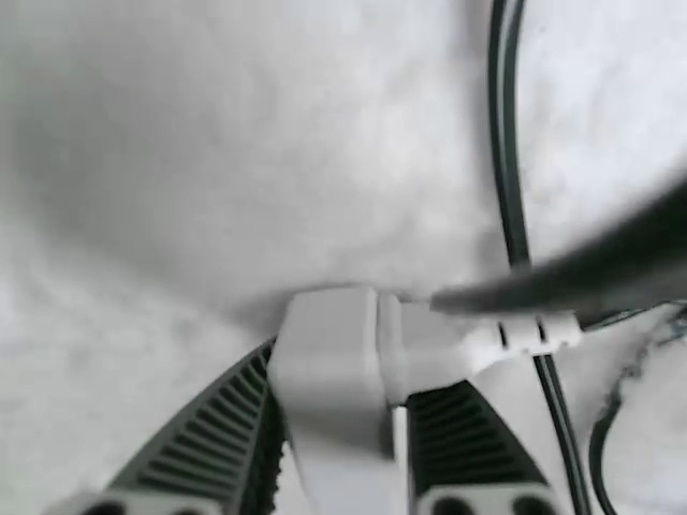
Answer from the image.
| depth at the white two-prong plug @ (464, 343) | 10 cm |
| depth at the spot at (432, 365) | 10 cm |
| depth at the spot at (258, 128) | 12 cm |
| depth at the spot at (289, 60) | 11 cm |
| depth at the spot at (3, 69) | 12 cm |
